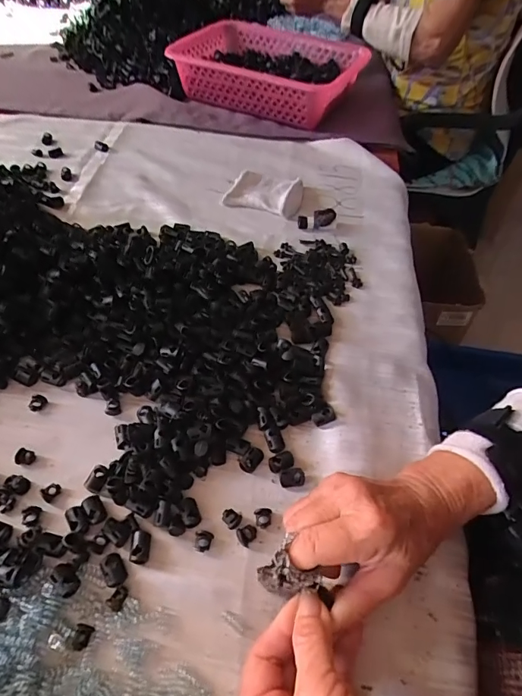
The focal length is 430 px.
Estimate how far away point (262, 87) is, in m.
0.571
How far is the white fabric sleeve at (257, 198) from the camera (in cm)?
52.9
